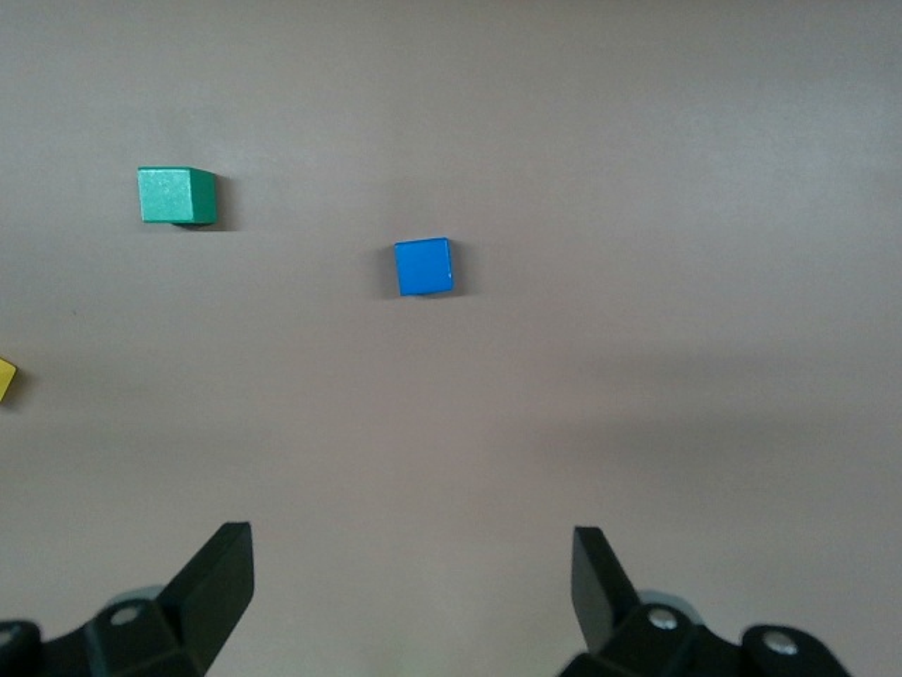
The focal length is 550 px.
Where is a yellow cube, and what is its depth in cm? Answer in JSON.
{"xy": [7, 370], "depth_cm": 56.5}
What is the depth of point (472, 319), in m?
0.565
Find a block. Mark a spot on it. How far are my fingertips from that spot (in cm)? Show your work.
Where the fingertips would meet: at (418, 539), depth ≈ 16.4 cm
Block: at (176, 193), depth ≈ 49.4 cm
Ahead = object depth − fingertip depth = 49.4 − 16.4 = 33.0 cm
Right of the fingertips ≈ -24.2 cm
Down from the fingertips ≈ -19.4 cm
Distance = √(ahead² + right² + down²) = √(33.0² + (-24.2)² + (-19.4)²) = 45.3 cm
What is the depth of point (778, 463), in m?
0.589
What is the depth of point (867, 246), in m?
0.548
